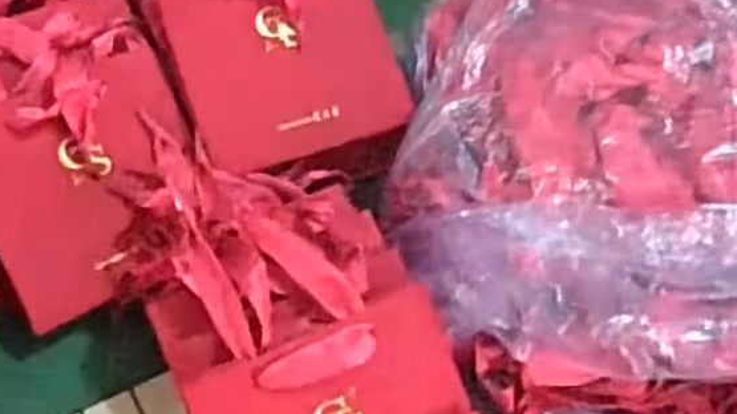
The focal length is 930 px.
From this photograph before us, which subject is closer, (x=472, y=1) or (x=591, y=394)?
(x=591, y=394)

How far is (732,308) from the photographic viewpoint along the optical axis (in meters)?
0.497

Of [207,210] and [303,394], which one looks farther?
[207,210]

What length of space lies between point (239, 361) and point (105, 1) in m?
0.278

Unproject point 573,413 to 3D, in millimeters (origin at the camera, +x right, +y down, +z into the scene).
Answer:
(111, 113, 542)

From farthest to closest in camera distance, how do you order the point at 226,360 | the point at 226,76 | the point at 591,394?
the point at 226,76 → the point at 591,394 → the point at 226,360

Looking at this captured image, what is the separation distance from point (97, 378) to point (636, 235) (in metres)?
0.325

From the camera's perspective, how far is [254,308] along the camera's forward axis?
0.480 m

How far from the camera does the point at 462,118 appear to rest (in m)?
0.560

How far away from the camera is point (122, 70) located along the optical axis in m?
0.582

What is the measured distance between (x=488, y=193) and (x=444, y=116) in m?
0.057

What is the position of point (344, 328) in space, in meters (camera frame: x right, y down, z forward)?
(-0.013, 0.062, 0.485)

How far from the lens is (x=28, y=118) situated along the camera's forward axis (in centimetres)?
54.7

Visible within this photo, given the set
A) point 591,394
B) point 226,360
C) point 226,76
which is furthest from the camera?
point 226,76

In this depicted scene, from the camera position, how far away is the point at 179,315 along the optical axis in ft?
1.621

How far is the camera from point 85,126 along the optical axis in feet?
1.836

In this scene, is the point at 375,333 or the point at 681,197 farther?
the point at 681,197

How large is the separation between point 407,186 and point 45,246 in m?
0.220

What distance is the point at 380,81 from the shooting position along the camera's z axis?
2.035ft

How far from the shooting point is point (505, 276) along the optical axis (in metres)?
0.496

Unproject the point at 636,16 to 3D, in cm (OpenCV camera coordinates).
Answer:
(15.9, -11.4, 57.2)

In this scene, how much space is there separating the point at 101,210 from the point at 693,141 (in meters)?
0.348

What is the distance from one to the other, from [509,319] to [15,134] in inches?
12.03
